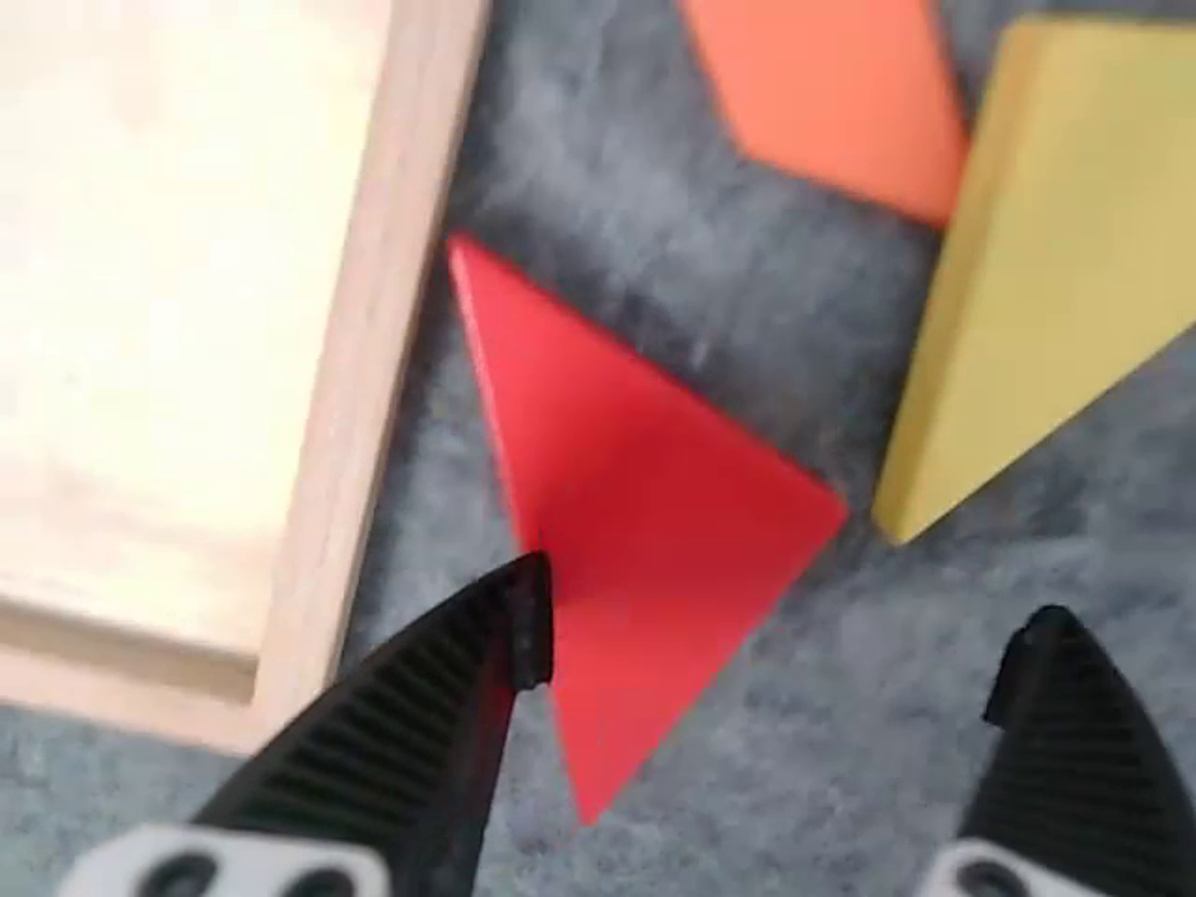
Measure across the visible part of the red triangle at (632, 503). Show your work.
Real size ≈ 4.2 cm
Edges: (518, 530), (793, 467)
Apparent size = √((793 - 518)² + (530 - 467)²) = 282 px
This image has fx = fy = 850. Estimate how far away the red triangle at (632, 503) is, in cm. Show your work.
Distance = focal length · real size / apparent size = 850 · 4.2 / 282 = 12.7 cm
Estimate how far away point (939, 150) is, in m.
0.11
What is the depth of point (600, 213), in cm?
12.1
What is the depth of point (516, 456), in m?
0.12
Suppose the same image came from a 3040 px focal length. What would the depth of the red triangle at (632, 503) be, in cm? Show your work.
Distance = focal length · real size / apparent size = 3040 · 4.2 / 282 = 45.3 cm
